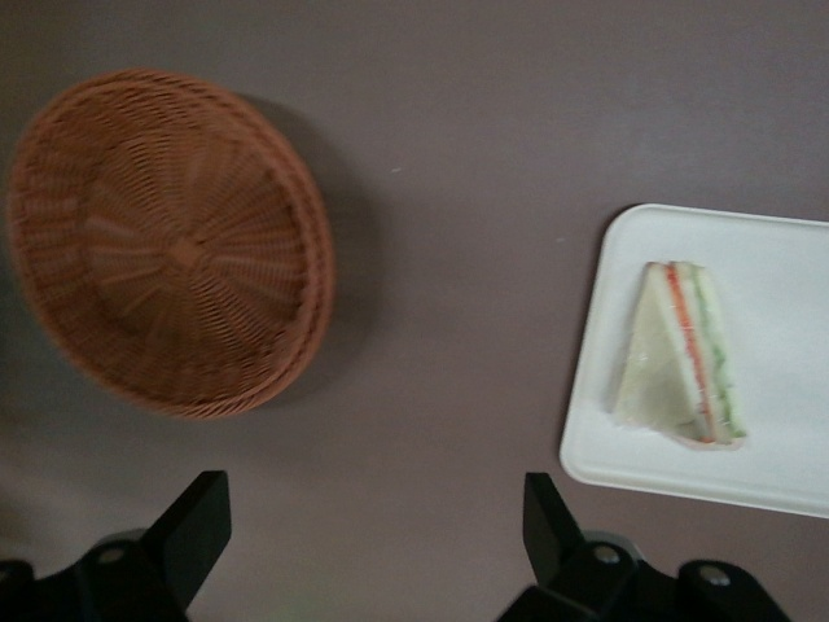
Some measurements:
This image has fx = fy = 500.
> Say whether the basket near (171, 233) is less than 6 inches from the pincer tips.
no
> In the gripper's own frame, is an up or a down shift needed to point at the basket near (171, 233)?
up
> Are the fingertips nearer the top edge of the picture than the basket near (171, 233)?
no
